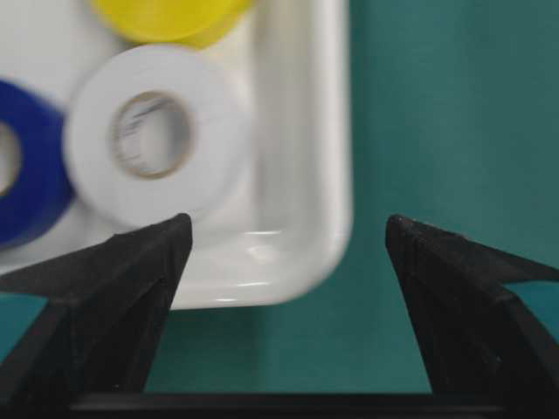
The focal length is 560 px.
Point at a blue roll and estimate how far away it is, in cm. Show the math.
Pixel: (37, 196)
Edges: (36, 96), (36, 237)
Span in the image = 237 - 96 = 141 px
Physical span ≈ 6.2 cm
Depth = focal length · physical span / span in the image = 560 · 6.2 / 141 = 24.6 cm
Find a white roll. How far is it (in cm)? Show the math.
Pixel: (155, 135)
Edges: (103, 213), (209, 62)
Span in the image = √((209 - 103)² + (213 - 62)²) = 184 px
Physical span ≈ 7.5 cm
Depth = focal length · physical span / span in the image = 560 · 7.5 / 184 = 22.8 cm
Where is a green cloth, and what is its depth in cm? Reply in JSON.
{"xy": [455, 76], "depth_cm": 22.8}
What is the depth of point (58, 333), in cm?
9.1
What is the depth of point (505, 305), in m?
0.091
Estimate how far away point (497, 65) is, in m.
0.226
